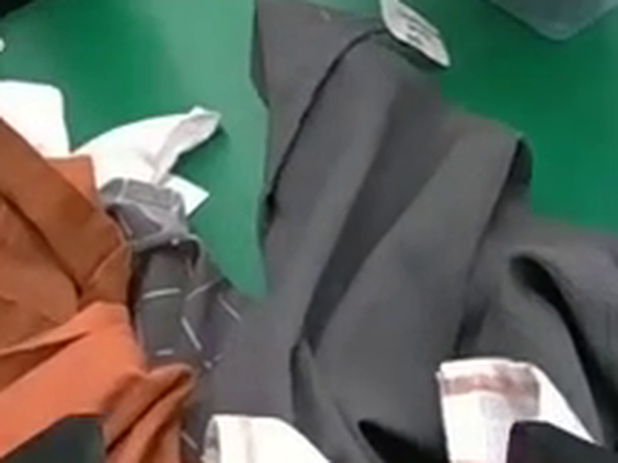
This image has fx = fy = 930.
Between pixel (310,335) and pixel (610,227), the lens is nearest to pixel (310,335).
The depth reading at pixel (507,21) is 56 centimeters.
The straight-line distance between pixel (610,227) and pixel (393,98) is 12 centimeters.
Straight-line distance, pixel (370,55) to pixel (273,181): 8 centimeters.
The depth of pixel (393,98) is 47 centimeters.
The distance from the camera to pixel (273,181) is 48 centimeters.
